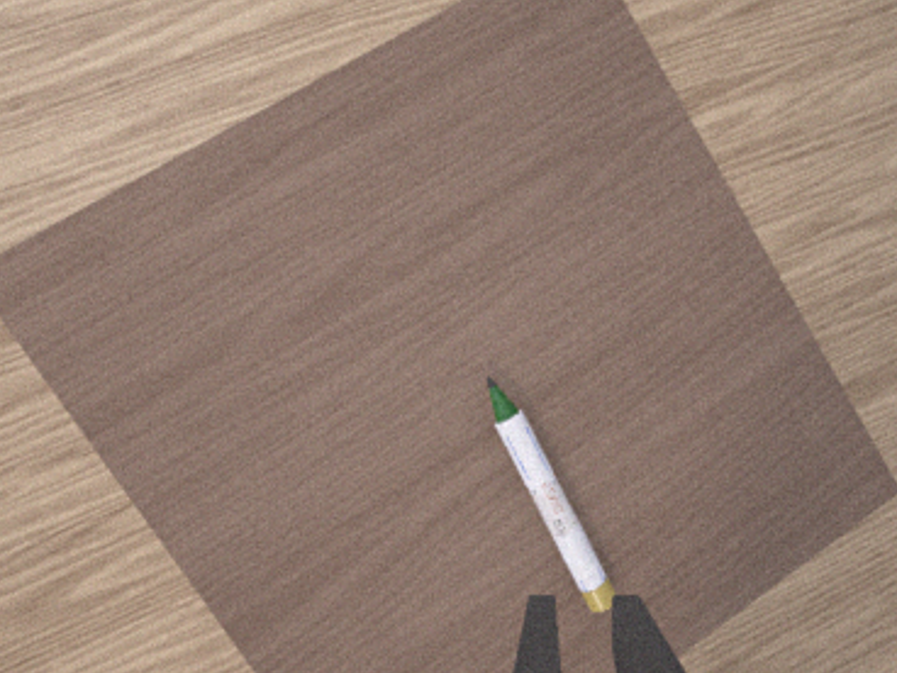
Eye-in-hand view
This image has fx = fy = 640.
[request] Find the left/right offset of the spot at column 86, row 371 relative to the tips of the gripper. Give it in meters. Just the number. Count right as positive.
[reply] -0.229
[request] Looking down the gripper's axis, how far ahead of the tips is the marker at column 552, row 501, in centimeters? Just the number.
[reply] 20.6
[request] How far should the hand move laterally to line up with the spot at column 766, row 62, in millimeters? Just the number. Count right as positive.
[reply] 124
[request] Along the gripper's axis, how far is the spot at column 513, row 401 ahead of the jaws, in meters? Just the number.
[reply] 0.219
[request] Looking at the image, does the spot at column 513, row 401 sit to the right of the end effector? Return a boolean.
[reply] False
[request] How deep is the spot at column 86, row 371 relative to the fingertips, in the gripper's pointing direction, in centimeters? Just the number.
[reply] 18.4
